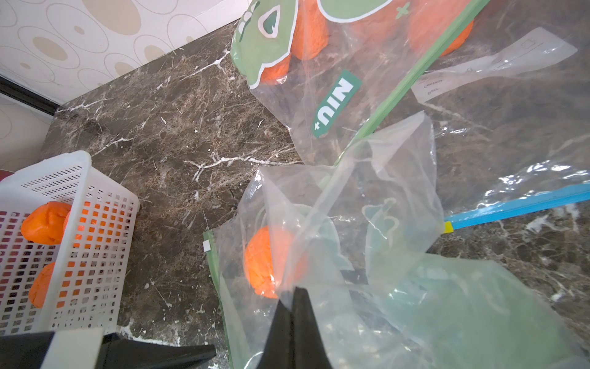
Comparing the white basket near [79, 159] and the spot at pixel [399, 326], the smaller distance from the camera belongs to the spot at pixel [399, 326].
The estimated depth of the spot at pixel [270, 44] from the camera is 279 mm.
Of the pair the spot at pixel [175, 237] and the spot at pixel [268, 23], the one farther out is the spot at pixel [175, 237].
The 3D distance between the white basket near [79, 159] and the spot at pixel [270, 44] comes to 318 mm.
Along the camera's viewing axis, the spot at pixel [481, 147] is 221 mm out.
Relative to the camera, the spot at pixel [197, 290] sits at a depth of 287 mm.
